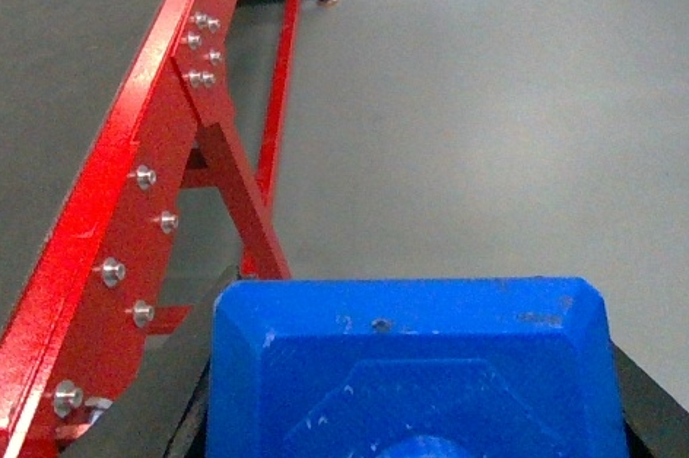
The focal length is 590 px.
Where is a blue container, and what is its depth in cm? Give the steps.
Position in the image: (459, 377)
Opposite edges: (212, 378), (615, 378)
Apparent span = 615 − 212 = 403 px
True span ≈ 4.6 cm
Depth = focal length × true span ÷ apparent span = 590 × 4.6 ÷ 403 = 6.7 cm
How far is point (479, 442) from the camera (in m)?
0.061
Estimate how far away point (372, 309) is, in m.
0.066
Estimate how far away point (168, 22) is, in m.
0.604
